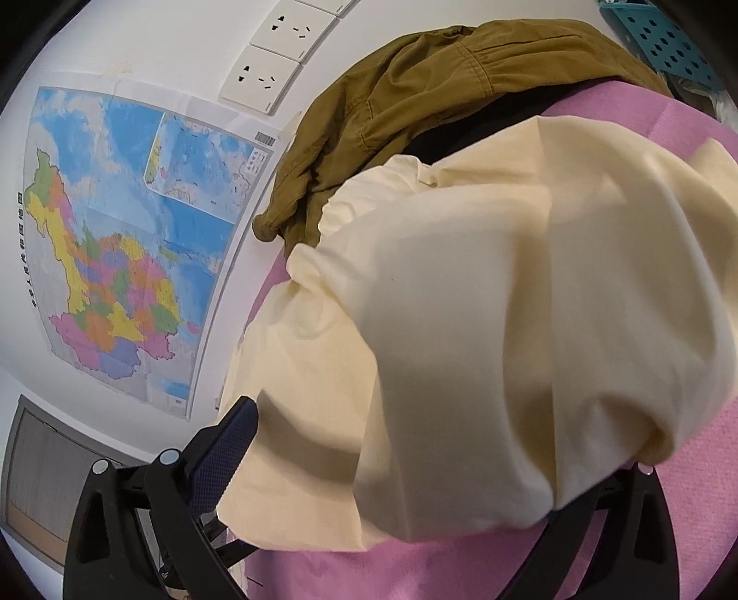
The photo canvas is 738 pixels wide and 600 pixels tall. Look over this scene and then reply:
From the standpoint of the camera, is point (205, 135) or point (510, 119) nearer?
point (510, 119)

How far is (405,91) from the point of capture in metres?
0.171

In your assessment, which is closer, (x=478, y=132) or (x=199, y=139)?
(x=478, y=132)

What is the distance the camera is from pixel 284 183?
0.298 m

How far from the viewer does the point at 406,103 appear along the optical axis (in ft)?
0.528

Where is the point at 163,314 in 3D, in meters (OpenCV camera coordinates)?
(-0.464, -0.004, 0.527)

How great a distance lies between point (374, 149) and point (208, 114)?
28.5 centimetres

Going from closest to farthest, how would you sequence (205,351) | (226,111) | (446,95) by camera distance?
1. (446,95)
2. (226,111)
3. (205,351)

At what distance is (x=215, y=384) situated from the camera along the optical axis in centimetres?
72.8

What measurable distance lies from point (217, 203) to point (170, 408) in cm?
80.6

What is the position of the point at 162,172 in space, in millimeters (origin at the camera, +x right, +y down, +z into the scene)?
(-326, -227, 322)

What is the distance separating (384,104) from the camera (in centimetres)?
18.9

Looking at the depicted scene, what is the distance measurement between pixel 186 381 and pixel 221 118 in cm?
71.4

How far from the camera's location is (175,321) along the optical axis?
1.801ft

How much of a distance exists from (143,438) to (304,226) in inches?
57.43

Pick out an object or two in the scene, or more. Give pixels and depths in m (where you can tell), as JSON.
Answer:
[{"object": "olive-brown garment", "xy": [415, 106], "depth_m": 0.158}, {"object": "perforated turquoise basket", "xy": [664, 41]}]

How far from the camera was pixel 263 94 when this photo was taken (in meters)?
0.279

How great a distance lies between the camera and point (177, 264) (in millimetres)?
448
